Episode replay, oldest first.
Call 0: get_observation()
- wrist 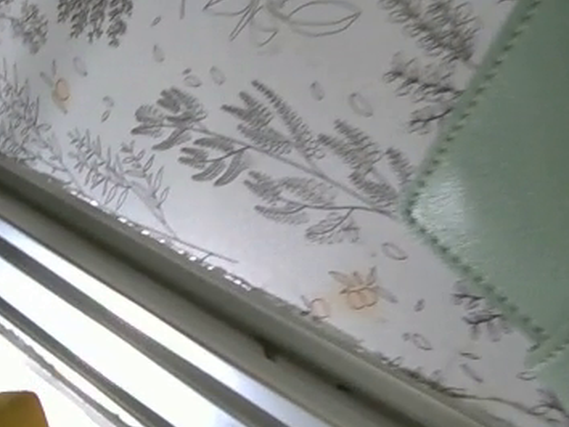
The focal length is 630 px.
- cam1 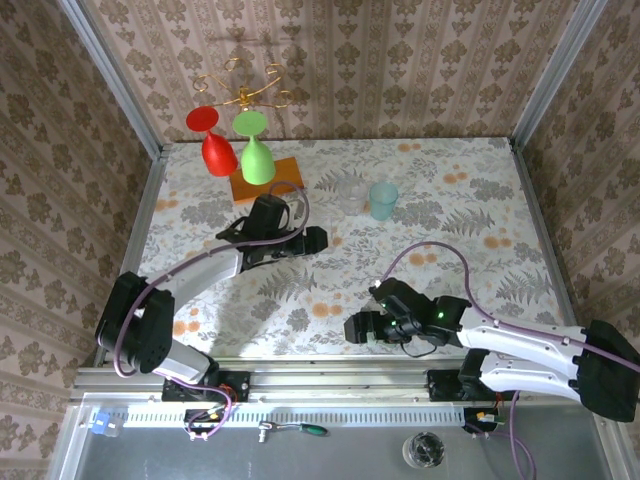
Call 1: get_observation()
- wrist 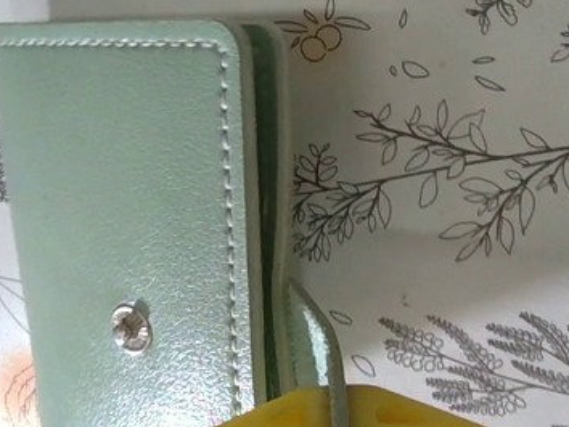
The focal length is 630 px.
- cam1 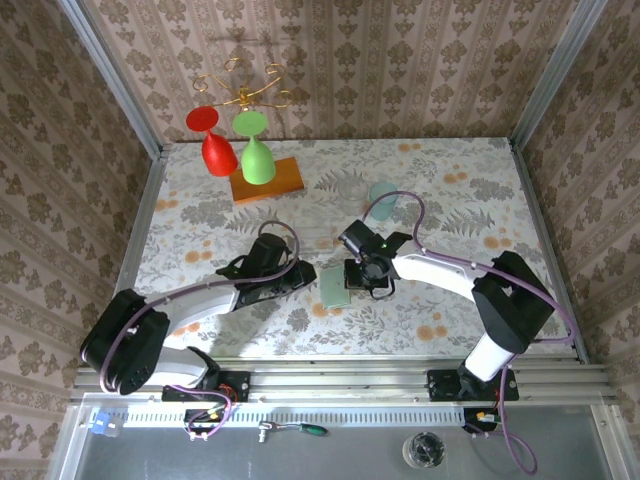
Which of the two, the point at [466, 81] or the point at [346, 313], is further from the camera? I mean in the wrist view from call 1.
point at [346, 313]
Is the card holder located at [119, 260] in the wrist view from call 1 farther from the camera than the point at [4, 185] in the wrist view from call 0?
no
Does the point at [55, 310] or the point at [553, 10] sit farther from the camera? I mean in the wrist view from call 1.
point at [55, 310]
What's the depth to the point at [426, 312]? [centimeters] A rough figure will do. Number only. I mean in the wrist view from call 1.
13
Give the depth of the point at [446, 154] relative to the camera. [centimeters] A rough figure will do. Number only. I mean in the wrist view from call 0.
12
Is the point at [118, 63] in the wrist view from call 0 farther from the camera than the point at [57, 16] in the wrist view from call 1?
yes
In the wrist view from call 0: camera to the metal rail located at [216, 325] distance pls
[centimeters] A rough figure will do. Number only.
21
